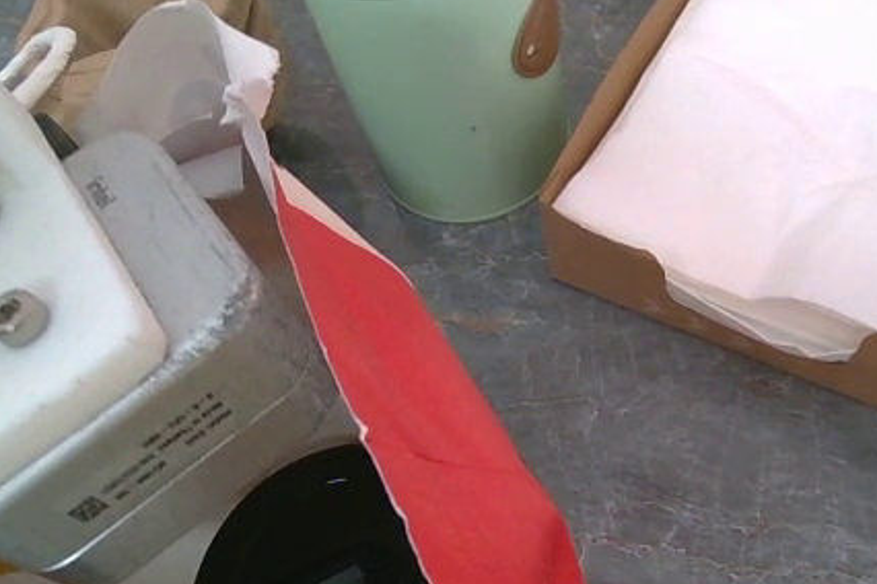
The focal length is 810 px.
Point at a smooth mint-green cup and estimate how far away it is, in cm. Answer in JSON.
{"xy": [437, 19], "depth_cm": 30.7}
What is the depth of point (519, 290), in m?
0.393
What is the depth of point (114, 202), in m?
0.087
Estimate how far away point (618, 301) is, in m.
0.375
